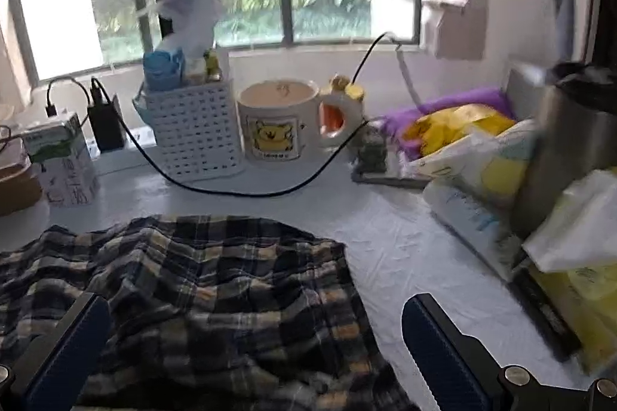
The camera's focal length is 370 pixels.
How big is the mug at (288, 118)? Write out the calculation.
Real span ≈ 14.6 cm
Opposite edges: (240, 127), (361, 107)
Span in the image = √((361 - 240)² + (127 - 107)²) = 123 px
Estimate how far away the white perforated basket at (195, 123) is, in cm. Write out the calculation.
Real span ≈ 9.3 cm
Opposite edges: (156, 139), (238, 126)
Span in the image = √((238 - 156)² + (139 - 126)²) = 83 px
Depth = focal length · real span / span in the image = 370 · 9.3 / 83 = 41.5 cm
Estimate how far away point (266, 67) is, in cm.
187.7
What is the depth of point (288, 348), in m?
0.206
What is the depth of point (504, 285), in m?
0.245
